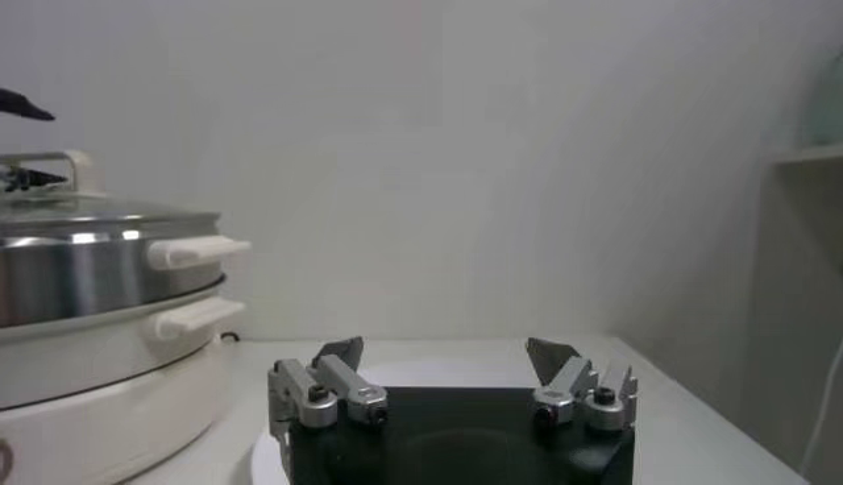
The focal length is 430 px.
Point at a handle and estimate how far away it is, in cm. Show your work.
Position in the image: (191, 252)
Edge pixels: (147, 256), (251, 247)
Span in the image = sqrt((251 - 147)**2 + (256 - 247)**2) = 104 px
Real span ~ 9.2 cm
Depth = focal length * real span / span in the image = 430 * 9.2 / 104 = 38.0 cm
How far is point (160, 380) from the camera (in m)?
0.36
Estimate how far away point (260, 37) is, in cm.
68.1
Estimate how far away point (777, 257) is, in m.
0.71
